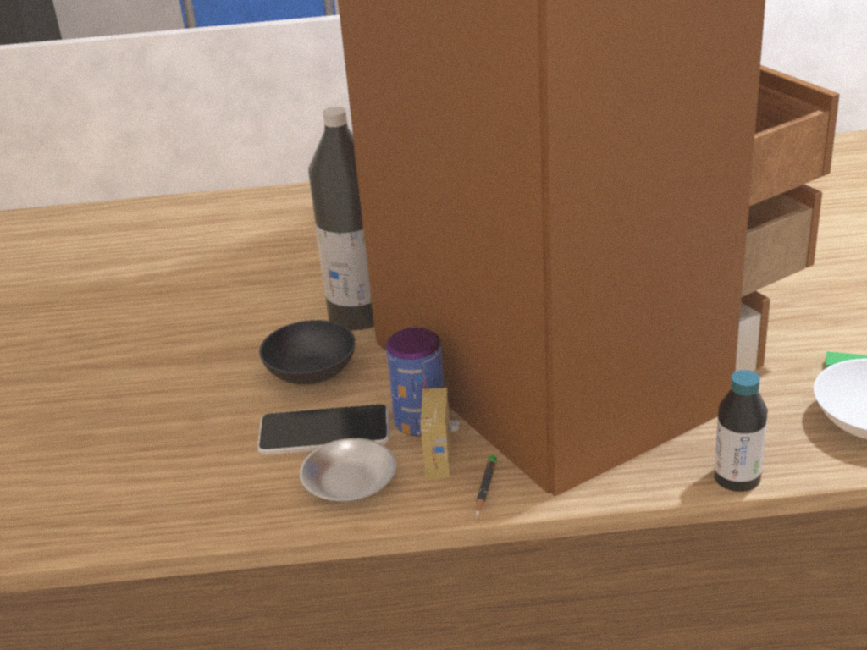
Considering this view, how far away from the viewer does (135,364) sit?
1652 mm

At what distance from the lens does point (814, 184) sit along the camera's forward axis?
6.454ft

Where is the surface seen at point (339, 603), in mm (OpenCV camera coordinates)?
(-189, 558, 2401)

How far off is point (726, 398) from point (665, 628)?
1.105 metres

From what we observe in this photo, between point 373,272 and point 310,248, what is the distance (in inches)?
13.52

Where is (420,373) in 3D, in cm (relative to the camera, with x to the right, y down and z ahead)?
(-1.6, 5.8, 141.9)

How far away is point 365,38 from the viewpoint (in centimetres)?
137.1

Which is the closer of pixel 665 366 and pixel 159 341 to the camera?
pixel 665 366

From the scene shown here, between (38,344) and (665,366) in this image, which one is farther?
(38,344)

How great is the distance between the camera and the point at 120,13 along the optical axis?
4227mm

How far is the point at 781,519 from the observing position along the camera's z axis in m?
2.520

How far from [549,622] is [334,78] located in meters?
1.108

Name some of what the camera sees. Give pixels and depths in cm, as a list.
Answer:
- phone (321,427): 148.8 cm
- bowl (348,470): 142.1 cm

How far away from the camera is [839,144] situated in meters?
2.087

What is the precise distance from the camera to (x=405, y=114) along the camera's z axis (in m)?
1.349

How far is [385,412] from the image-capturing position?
1505 mm

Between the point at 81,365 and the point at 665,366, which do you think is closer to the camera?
the point at 665,366

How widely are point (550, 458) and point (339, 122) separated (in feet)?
1.726
